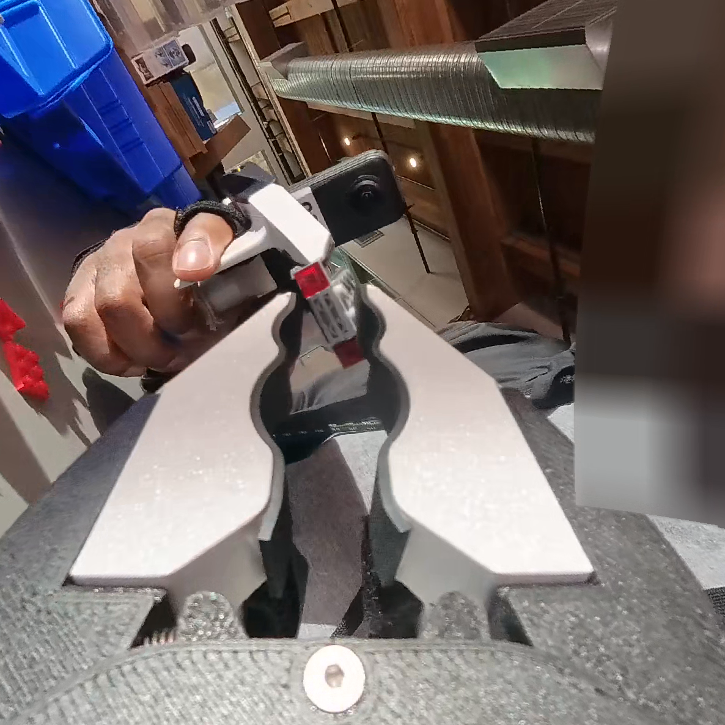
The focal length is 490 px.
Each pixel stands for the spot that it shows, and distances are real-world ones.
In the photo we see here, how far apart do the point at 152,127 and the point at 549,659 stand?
24.20 inches

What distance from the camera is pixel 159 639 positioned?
0.203 ft

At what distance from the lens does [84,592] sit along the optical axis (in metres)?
0.061

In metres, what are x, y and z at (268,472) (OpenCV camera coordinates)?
(-0.015, 0.017, 0.078)

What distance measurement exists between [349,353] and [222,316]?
0.119 meters

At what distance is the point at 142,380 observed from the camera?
0.330m

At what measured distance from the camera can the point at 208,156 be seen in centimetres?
178.7

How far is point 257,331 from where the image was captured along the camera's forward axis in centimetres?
11.1

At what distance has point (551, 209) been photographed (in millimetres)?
4229

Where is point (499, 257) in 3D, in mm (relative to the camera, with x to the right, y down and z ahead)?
(1325, -1044, 4903)

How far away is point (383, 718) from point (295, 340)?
8.8 centimetres

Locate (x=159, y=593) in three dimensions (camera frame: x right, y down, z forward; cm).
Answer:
(-2.6, 2.9, 6.2)

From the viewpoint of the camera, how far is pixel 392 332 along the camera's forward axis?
11.2 centimetres

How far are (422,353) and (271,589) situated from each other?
16.3cm

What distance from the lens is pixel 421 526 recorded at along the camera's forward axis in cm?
7.1

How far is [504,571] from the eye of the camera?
0.218 feet
